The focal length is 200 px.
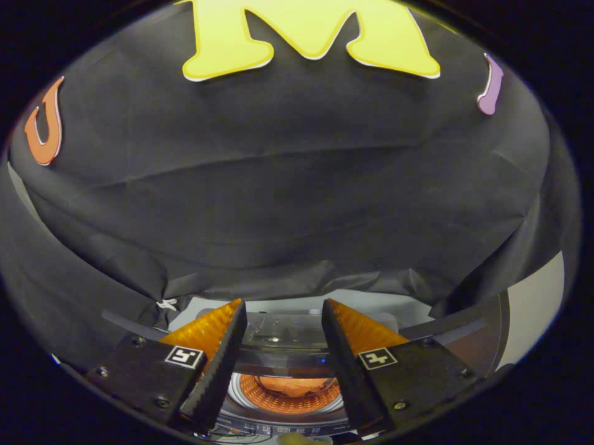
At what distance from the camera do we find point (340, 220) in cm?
53.2

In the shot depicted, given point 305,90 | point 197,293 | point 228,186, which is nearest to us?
point 305,90

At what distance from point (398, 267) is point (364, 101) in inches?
35.63

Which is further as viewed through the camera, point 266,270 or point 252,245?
point 266,270

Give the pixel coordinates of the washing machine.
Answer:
(284, 426)

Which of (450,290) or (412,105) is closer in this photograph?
(412,105)

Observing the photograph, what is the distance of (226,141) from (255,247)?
0.427 metres

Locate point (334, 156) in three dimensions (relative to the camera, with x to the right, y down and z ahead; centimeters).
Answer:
(6.8, -13.5, 33.6)

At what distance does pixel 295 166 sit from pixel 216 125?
0.535ft

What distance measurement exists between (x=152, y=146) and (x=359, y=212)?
50.5 cm

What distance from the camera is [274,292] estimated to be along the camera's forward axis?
985 mm

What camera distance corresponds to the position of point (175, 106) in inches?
8.09

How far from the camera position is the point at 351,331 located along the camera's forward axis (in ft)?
0.321

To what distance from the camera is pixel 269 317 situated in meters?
0.295

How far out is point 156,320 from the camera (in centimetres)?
83.2

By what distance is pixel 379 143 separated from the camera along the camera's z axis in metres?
0.312

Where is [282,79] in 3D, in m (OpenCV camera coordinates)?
(-0.017, -0.222, 0.199)

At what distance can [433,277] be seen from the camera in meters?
0.814
